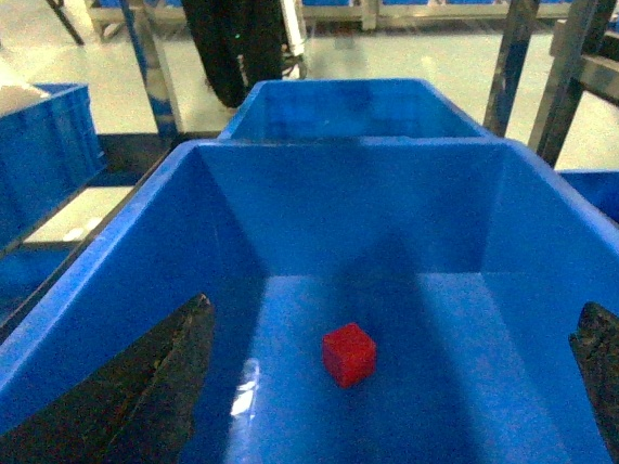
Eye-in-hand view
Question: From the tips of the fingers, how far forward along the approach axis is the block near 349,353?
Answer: 188 millimetres

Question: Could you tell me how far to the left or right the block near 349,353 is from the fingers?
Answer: left 16 millimetres

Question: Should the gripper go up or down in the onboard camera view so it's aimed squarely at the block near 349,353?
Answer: down

